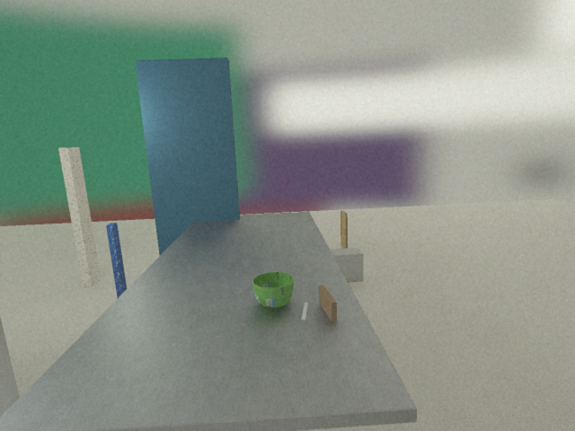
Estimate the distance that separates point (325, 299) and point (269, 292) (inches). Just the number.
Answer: 6.1
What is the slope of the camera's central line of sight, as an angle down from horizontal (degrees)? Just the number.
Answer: 12
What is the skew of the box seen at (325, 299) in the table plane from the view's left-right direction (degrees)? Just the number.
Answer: 79
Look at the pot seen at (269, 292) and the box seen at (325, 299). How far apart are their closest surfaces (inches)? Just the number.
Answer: 2.8
